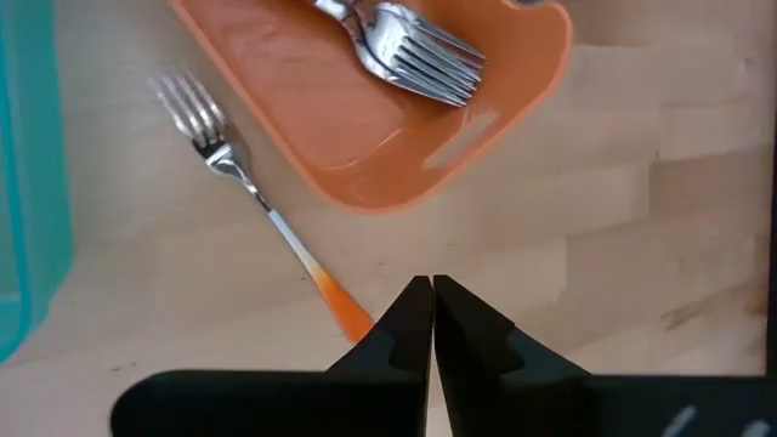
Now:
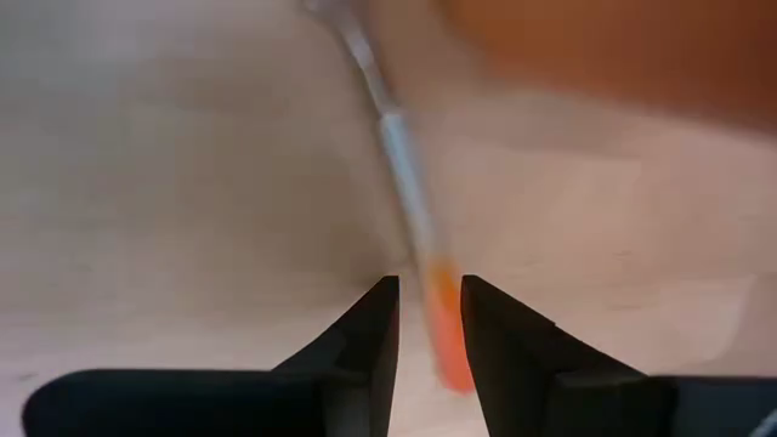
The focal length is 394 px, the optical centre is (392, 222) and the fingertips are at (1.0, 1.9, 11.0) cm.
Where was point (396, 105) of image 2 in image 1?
[273, 204]
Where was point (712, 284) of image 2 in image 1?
[528, 253]
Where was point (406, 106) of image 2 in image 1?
[278, 204]
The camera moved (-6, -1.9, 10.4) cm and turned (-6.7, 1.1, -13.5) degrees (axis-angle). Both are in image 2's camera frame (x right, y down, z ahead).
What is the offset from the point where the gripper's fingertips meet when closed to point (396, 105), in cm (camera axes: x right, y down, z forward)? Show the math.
Match in image 1: (273, 204)
Lens distortion: small
Without the rotation = (273, 204) rotated by (6.7, -1.1, 13.5) degrees = (276, 129)
Shift in x = 276 - 396 = -120 px
Pixels from centre = 276 - 392 = -116 px
Depth = (focal length × move right - pixels from centre × move ahead) / shift = (394 × (-6) - (-116) × 10.4) / (-120) = (-2364 - (-1206.4)) / (-120) = -1157.6 / (-120) = 9.6 cm
Right of the camera = (x - centre x) × depth / focal length = (396 - 392) × 9.6 / 394 = 0.1 cm
Down from the camera = (y - centre y) × depth / focal length = (105 - 222) × 9.6 / 394 = -2.9 cm
Offset = (right, down, depth) - fingertips = (0.1, -2.9, 9.6) - (1.0, 1.9, 11.0) = (-0.9, -4.8, -1.4) cm
Would the fingertips close on that exact spot? no
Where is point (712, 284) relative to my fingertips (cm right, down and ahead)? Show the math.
Match in image 1: (528, 253)
Lens distortion: small
Without the rotation = (528, 253) rotated by (6.7, -1.1, 13.5) degrees = (513, 237)
Shift in x = 513 - 712 = -199 px
Pixels from centre = 513 - 392 = 121 px
Depth = (focal length × move right - pixels from centre × move ahead) / shift = (394 × (-6) - 121 × 10.4) / (-199) = (-2364 - 1258.4) / (-199) = -3622.4 / (-199) = 18.2 cm
Right of the camera ≈ 15.0 cm
Down from the camera ≈ 2.9 cm
Offset = (right, down, depth) - fingertips = (15.0, 2.9, 18.2) - (1.0, 1.9, 11.0) = (14.0, 1.0, 7.2) cm
Would the fingertips close on that exact spot? no
